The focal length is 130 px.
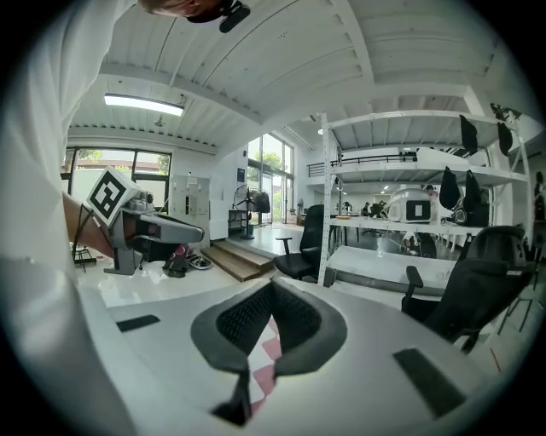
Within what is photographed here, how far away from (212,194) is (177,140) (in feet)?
5.445

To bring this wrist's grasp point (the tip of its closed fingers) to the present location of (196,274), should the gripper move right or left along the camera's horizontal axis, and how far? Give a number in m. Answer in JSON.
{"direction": "left", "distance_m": 1.263}

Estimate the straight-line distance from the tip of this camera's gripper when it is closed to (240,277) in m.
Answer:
1.924

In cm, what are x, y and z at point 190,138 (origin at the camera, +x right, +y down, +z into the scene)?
(-202.9, -192.7, 256.8)

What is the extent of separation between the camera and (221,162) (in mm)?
3439

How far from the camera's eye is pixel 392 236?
10.454 feet

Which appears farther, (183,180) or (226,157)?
(226,157)

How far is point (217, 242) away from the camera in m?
3.088

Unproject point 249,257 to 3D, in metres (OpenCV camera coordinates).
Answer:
(-0.420, 0.749, 2.230)

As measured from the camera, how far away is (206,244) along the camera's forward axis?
115.56 inches

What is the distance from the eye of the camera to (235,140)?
8.777 feet

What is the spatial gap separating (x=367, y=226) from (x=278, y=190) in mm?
4888

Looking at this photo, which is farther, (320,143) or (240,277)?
(320,143)

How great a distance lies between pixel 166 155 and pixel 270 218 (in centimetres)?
417.2

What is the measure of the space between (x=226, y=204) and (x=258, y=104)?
2.475 metres

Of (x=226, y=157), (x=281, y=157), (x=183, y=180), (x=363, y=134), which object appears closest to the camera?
(x=363, y=134)

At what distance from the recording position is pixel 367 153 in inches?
188.71

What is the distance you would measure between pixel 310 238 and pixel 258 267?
0.989 metres

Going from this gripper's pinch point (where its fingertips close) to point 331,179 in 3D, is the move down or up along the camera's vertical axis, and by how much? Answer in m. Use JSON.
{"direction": "up", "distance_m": 0.370}

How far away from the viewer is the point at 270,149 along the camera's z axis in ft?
16.355

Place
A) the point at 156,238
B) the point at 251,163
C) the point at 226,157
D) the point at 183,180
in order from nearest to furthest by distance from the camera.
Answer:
1. the point at 156,238
2. the point at 183,180
3. the point at 226,157
4. the point at 251,163

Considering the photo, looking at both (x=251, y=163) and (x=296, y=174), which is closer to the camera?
(x=251, y=163)

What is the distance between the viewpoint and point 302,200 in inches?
258.13

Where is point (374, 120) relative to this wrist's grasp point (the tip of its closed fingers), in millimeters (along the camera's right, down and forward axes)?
(813, -811, 604)

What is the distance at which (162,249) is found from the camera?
0.176 meters

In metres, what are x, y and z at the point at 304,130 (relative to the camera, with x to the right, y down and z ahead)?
(1.502, -4.116, 5.417)

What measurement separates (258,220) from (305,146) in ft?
15.892
